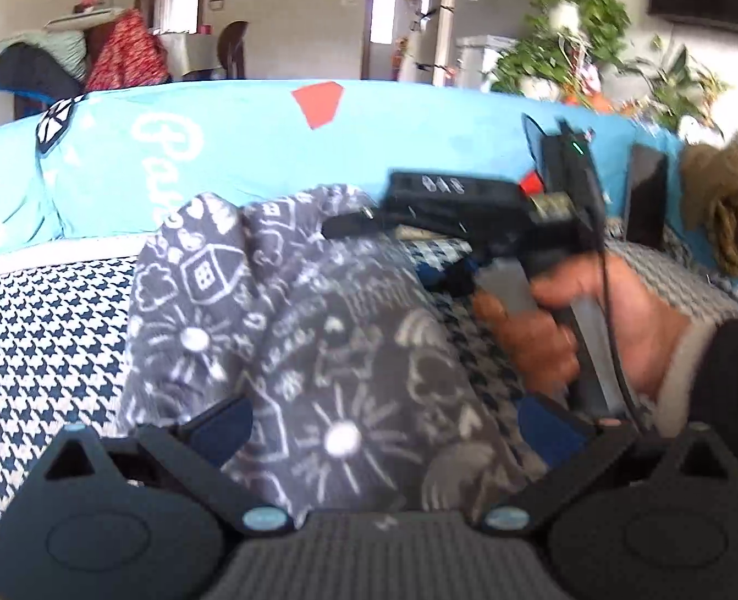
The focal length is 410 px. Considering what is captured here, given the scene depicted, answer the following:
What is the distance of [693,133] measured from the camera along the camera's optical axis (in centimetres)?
76.5

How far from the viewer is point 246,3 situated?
3.25m

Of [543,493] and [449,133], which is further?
[449,133]

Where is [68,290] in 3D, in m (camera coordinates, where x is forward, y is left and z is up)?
(0.337, 0.308, 0.010)

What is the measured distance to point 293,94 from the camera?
0.42 meters

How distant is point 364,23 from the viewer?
11.579 ft

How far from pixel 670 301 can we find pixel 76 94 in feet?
7.22

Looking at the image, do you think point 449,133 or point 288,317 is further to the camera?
point 449,133

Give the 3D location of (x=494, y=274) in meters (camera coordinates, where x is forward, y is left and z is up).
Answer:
(0.267, -0.084, 0.017)

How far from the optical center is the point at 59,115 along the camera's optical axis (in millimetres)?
356

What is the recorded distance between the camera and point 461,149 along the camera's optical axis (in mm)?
472

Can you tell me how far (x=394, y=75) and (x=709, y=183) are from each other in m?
4.17

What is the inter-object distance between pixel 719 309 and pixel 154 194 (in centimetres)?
68.4

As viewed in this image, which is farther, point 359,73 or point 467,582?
point 359,73

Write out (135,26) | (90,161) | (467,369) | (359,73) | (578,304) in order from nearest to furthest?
1. (578,304)
2. (467,369)
3. (90,161)
4. (135,26)
5. (359,73)

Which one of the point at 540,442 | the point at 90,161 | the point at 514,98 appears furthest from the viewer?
the point at 514,98

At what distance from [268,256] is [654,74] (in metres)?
1.51

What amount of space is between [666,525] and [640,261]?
518mm

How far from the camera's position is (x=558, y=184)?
24.1 centimetres

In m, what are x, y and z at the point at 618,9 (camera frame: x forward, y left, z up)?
(1.075, -0.963, 1.147)

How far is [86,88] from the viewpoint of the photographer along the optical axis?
1385 millimetres

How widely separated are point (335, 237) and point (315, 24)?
421.3 centimetres

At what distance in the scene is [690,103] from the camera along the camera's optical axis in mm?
881
